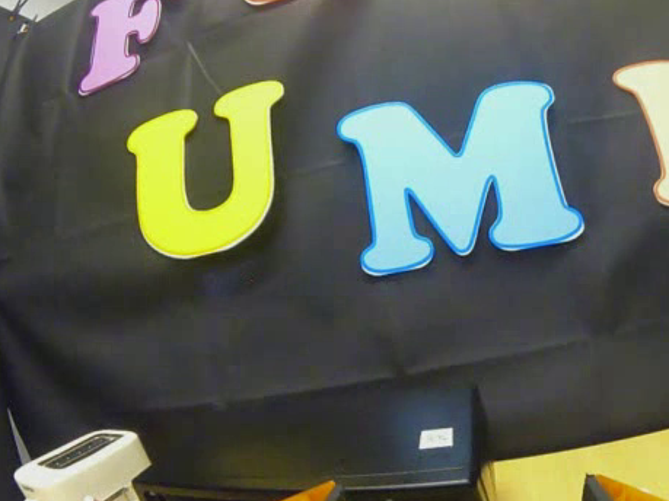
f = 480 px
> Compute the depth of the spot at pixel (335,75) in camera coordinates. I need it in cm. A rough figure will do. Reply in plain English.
The depth is 72 centimeters.
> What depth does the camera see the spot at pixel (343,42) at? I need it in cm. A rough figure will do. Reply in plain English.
I'd say 72 centimeters.
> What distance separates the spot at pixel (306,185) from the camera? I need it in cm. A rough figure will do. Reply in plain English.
73 centimeters, roughly.
